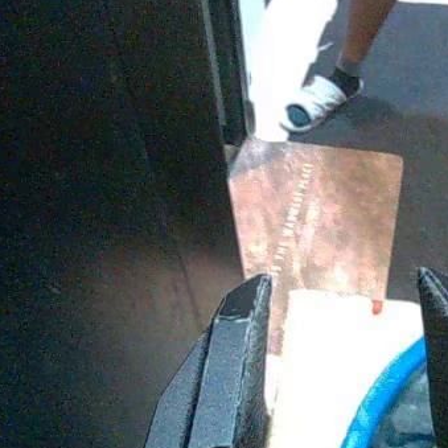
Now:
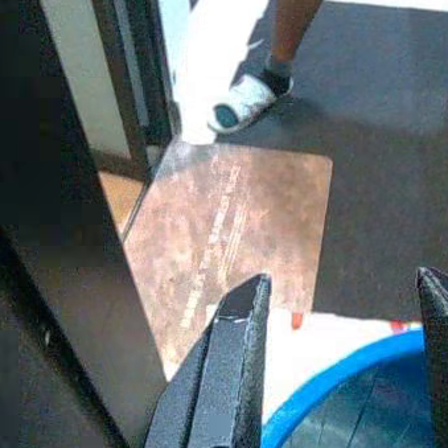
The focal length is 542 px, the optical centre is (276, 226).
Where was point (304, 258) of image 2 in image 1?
[376, 252]
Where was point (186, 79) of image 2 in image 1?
[260, 80]
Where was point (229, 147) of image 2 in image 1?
[301, 145]
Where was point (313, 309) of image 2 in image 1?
[389, 299]
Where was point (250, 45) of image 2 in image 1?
[320, 47]
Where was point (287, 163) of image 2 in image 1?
[358, 160]
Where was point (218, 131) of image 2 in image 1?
[291, 130]
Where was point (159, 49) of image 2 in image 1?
[238, 51]
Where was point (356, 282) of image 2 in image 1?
hidden
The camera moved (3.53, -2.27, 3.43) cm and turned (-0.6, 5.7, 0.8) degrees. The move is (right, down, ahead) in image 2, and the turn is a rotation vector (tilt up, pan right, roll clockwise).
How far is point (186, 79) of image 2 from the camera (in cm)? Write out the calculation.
Match in image 1: (260, 80)
Lens distortion: small
Without the rotation = (260, 80) rotated by (0.6, -5.7, -0.8) degrees = (203, 73)
Disparity in x = 203 - 186 = 17 px
Pixels from centre = 203 - 276 = -73 px
Depth = (focal length × move right - pixels from centre × move ahead) / disparity = (542 × 3.53 - (-73) × 3.43) / 17 = (1913.26 - (-250.39)) / 17 = 2163.65 / 17 = 127.3 cm
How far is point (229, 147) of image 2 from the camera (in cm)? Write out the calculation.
Match in image 1: (301, 145)
Lens distortion: small
Without the rotation = (301, 145) rotated by (0.6, -5.7, -0.8) degrees = (246, 139)
Disparity in x = 246 - 229 = 17 px
Pixels from centre = 246 - 276 = -30 px
Depth = (focal length × move right - pixels from centre × move ahead) / disparity = (542 × 3.53 - (-30) × 3.43) / 17 = (1913.26 - (-102.9)) / 17 = 2016.16 / 17 = 118.6 cm
